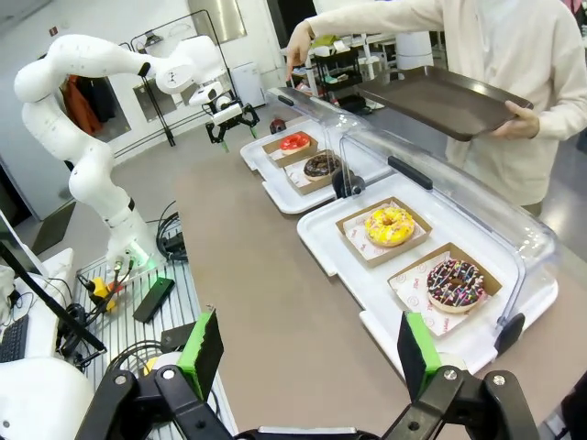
- the depth at pixel (338, 198) in millimetres?
- Around 731 millimeters
- the depth at pixel (350, 188) in millimetres?
- Around 690 millimeters
- the depth at pixel (314, 56) in millimetres?
- Around 2936 millimeters
- the depth at pixel (328, 105) in millimetres?
- Around 785 millimeters
- the depth at pixel (51, 398) in millimetres?
- Around 251 millimeters
